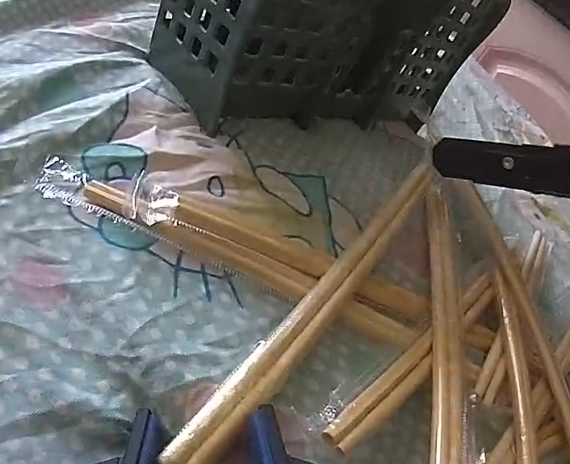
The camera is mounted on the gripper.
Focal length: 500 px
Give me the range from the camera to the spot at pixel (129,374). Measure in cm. 11.8 centimeters, roughly.
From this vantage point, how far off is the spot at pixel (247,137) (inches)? Close to 8.5 inches.
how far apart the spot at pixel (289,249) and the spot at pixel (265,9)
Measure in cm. It comes to 9.2 centimeters.
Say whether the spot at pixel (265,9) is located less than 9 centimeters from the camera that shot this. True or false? False.
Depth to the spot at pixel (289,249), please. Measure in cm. 17.0 centimeters, roughly.
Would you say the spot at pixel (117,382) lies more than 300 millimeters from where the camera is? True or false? False.
